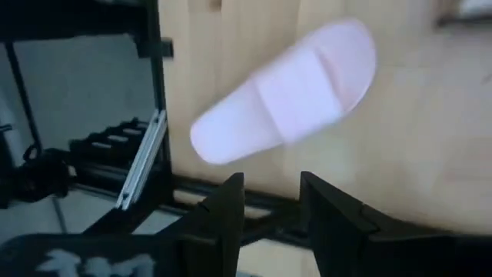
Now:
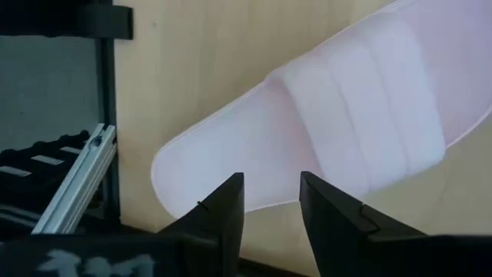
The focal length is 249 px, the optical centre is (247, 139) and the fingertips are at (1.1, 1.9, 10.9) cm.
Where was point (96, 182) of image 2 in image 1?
[158, 147]
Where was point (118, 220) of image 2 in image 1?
[170, 172]
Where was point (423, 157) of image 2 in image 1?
[327, 117]
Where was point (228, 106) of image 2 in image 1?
[229, 96]
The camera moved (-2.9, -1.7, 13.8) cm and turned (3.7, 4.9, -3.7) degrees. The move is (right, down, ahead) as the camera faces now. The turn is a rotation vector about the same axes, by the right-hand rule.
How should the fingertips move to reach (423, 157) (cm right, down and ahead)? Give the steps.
Same point in image 1: (327, 117)
Lens distortion: small
With the camera's turn undone = (327, 117) rotated by (-3.7, -4.9, 3.7) degrees = (305, 138)
Shift in x = 305 - 423 = -118 px
Pixels from centre = 305 - 247 = 58 px
Depth = (focal length * move right - pixels from centre * move ahead) / shift = (249 * (-2.9) - 58 * 13.8) / (-118) = (-722.1 - 800.4) / (-118) = -1522.5 / (-118) = 12.9 cm
Right of the camera: about 9.3 cm
Down from the camera: about 0.9 cm
From the fingertips = (right, down, depth) - fingertips = (9.3, 0.9, 12.9) - (1.1, 1.9, 10.9) = (8.2, -1.0, 2.0) cm
If I closed now, would that point be between the fingertips? no
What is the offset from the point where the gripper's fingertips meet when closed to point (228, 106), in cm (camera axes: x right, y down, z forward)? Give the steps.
Same point in image 1: (229, 96)
Lens distortion: small, but the point shifts too little to triangulate reliably
Depth by eye: about 19.5 cm
Right of the camera = (x - centre x) * depth / focal length = (228 - 247) * 19.5 / 249 = -1.5 cm
Down from the camera = (y - centre y) * depth / focal length = (106 - 139) * 19.5 / 249 = -2.6 cm
From the fingertips = (right, down, depth) - fingertips = (-1.5, -2.6, 19.5) - (1.1, 1.9, 10.9) = (-2.6, -4.5, 8.6) cm
If I closed now, would that point be between the fingertips? no
